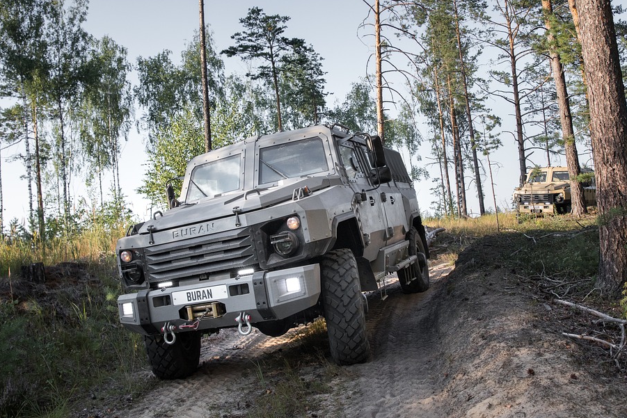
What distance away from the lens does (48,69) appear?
25660 millimetres

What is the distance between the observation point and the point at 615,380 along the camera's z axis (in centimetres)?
328

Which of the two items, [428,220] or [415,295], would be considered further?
[428,220]

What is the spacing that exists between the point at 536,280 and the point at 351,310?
297 centimetres

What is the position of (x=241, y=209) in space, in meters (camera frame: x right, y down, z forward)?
(-0.61, 0.00, 4.50)

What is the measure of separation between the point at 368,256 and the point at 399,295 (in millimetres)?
3007

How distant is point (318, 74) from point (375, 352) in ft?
93.4

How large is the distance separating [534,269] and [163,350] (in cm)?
477

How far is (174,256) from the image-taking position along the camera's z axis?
15.5ft

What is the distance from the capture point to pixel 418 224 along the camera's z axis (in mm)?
8550

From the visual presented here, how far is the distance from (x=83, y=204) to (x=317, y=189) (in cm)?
948

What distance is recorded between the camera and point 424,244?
869 centimetres

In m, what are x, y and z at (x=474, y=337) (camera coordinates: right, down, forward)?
(1.44, 1.15, 4.71)

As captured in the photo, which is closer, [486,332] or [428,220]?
[486,332]

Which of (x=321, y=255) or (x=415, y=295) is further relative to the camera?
(x=415, y=295)

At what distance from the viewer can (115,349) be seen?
659 centimetres

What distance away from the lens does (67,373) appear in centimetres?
581

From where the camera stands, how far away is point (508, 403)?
3.28 metres

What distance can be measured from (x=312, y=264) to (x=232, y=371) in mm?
1783

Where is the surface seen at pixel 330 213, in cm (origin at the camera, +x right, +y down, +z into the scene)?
(15, 4, 470)

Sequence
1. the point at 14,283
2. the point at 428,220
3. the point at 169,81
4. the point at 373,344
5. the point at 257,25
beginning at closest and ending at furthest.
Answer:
the point at 373,344 → the point at 14,283 → the point at 428,220 → the point at 257,25 → the point at 169,81

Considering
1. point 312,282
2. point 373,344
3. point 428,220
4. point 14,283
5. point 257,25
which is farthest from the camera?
point 257,25

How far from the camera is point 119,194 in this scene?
14.7m
